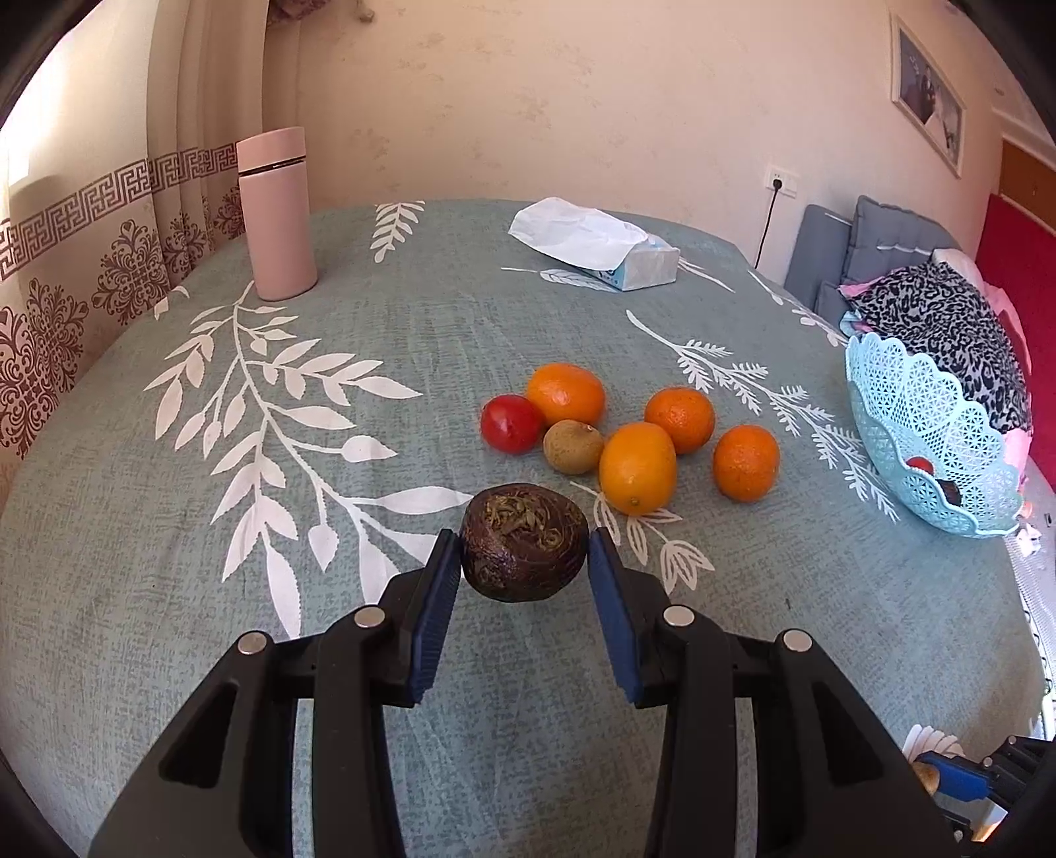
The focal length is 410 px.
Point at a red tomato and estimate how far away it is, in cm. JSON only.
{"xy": [511, 421], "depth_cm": 19.1}
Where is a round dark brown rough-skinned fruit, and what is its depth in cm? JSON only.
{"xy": [526, 534], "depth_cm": 11.3}
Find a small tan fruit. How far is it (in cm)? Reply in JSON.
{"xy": [573, 445], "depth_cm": 18.4}
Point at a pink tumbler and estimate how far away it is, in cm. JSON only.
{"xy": [272, 174], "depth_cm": 23.7}
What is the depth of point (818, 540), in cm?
17.3
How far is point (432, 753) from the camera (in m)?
0.098
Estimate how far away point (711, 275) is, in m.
0.443
